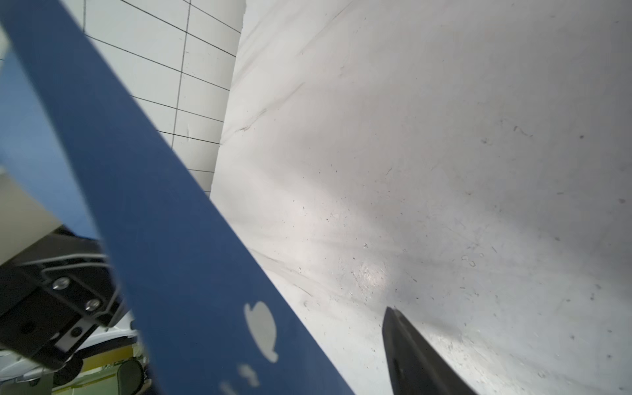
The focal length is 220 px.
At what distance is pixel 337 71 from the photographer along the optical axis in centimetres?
26.9

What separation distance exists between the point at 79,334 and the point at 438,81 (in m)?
0.315

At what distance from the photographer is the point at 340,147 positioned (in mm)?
255

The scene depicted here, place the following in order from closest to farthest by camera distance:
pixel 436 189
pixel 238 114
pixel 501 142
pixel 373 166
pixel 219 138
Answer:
1. pixel 501 142
2. pixel 436 189
3. pixel 373 166
4. pixel 238 114
5. pixel 219 138

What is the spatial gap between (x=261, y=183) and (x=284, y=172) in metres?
0.067

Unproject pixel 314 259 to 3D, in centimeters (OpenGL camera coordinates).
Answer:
(0.8, -7.1, -27.3)

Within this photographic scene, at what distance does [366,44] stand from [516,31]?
130mm

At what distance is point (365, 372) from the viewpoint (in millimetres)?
209

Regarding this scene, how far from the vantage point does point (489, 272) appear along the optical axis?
0.484 ft

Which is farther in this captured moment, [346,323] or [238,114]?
[238,114]

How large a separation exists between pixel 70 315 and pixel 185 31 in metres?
0.582

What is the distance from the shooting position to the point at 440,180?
174mm

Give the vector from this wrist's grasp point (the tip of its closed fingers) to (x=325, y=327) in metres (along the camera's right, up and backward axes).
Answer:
(0.020, -0.087, -0.157)

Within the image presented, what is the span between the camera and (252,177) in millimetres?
413

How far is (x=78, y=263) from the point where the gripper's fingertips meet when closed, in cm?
13.2

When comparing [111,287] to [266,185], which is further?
[266,185]

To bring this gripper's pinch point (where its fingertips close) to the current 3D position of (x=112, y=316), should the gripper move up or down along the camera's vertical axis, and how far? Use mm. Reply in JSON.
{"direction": "down", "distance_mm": 21}

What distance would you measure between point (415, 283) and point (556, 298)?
0.258 ft

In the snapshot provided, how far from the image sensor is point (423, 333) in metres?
0.175

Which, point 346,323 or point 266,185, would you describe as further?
point 266,185

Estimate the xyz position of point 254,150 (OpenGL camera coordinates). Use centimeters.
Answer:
(-9.8, 8.2, -41.3)

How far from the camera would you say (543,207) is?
13.2cm

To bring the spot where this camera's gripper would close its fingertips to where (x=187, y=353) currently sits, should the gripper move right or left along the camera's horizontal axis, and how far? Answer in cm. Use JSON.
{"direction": "left", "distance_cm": 3.2}

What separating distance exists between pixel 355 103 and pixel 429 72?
7.6cm

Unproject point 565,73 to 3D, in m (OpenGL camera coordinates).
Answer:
(0.151, 0.068, -0.130)

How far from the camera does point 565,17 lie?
0.431 ft

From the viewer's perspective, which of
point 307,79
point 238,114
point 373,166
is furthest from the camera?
point 238,114
